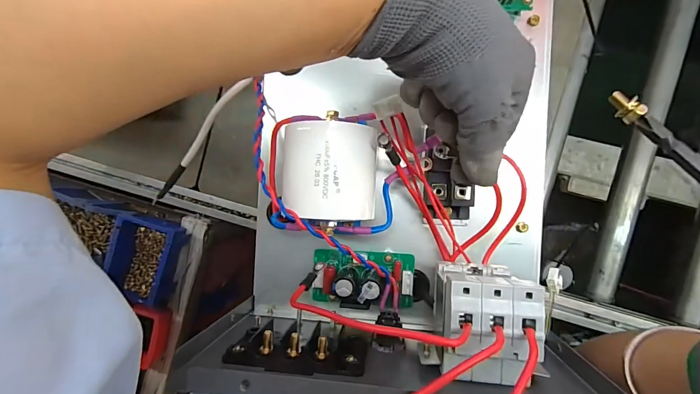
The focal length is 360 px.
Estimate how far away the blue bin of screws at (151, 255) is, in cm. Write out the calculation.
Edge pixels: (156, 217), (131, 303)
True size ≈ 15.9 cm
Apparent size = √((156 - 131)² + (303 - 217)²) = 90 px
Depth = focal length × true size / apparent size = 360 × 15.9 / 90 = 63.6 cm
